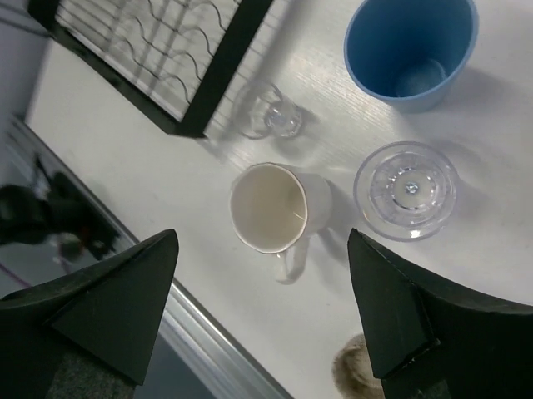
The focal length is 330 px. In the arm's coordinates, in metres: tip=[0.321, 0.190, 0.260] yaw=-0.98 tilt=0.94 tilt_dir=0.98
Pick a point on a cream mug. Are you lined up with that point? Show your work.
Cream mug: at (271, 207)
Going straight down, the gripper lands at: (371, 207)
Gap right in the image: about -0.094 m
Gap up in the image: about 0.002 m
Image right, in the arm's axes = (cos(yaw), sin(yaw)) = (cos(-0.98), sin(-0.98)) = (0.557, -0.830)
Image up, in the arm's axes = (-sin(yaw), cos(yaw)) = (0.830, 0.557)
Move = gap right * image right + gap up * image up = -0.094 * (0.557, -0.830) + 0.002 * (0.830, 0.557) = (-0.051, 0.079) m
Target = tip + move = (0.321, 0.190) + (-0.051, 0.079) = (0.270, 0.269) m
Length of the move = sqrt((-0.051)^2 + 0.079^2) = 0.094 m
Lined up (within 0.02 m)? 0.094 >= 0.02, so no
